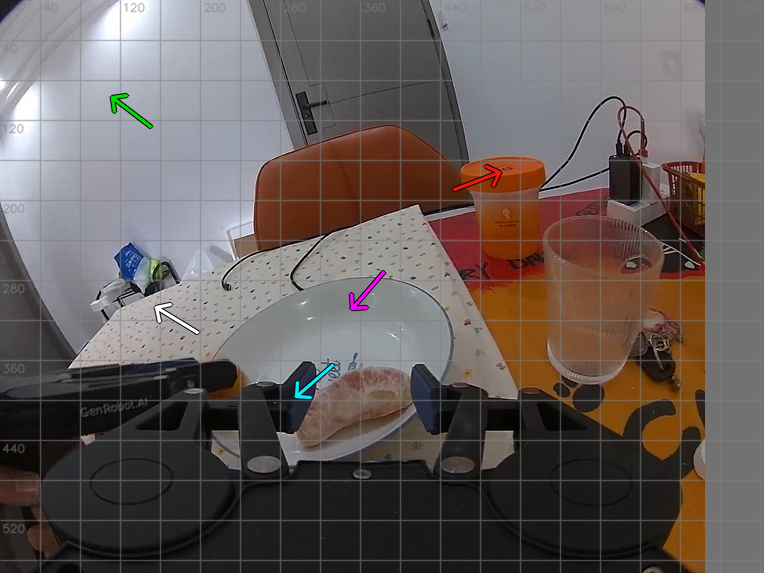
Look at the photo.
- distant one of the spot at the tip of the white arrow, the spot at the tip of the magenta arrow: the spot at the tip of the white arrow
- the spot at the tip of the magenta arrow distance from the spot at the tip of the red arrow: 0.21 m
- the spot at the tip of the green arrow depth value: 1.27 m
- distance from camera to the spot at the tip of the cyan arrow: 0.10 m
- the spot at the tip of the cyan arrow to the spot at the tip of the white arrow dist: 0.57 m
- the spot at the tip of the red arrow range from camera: 0.32 m
